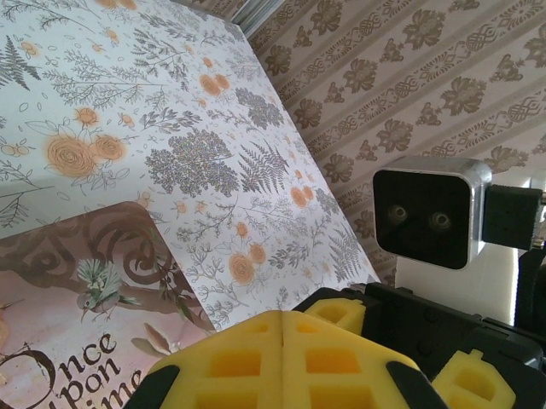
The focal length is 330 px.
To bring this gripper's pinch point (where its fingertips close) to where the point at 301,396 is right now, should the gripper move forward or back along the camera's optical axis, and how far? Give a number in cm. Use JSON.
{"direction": "back", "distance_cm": 3.9}

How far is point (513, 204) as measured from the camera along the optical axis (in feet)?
0.404

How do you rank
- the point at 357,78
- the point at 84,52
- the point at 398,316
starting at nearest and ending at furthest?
1. the point at 398,316
2. the point at 84,52
3. the point at 357,78

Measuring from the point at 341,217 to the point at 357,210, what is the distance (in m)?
0.064

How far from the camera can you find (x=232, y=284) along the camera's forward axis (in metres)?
0.392

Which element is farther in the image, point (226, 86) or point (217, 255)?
point (226, 86)

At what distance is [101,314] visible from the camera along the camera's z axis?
0.193 m

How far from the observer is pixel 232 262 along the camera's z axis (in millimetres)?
406

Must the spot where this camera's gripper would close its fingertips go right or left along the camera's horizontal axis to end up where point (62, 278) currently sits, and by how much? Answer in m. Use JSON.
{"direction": "left", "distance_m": 0.123}

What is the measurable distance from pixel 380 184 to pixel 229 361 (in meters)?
0.102

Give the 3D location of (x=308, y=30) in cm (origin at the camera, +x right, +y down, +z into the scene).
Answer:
(6.9, -37.2, 70.1)

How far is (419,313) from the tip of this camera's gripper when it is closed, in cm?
8.2

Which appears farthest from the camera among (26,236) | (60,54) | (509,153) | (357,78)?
(357,78)

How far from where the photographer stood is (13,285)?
168mm

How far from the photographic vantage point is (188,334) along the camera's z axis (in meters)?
0.228

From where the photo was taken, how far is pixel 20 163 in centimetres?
27.5

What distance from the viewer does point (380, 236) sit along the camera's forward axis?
15.6cm

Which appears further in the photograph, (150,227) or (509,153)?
(509,153)

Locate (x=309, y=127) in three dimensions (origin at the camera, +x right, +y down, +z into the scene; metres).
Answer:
(0.074, -0.174, 0.746)

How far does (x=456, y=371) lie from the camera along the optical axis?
0.346 ft

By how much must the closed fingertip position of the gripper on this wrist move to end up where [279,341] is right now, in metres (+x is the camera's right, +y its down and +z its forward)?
(-0.001, -0.004, -0.021)

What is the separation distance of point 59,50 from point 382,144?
553mm

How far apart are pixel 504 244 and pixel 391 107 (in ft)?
1.892

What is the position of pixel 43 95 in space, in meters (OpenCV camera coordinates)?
(-0.224, -0.105, 0.317)

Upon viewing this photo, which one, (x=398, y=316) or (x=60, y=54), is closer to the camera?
(x=398, y=316)

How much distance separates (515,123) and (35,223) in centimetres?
68.3

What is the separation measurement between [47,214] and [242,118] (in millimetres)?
357
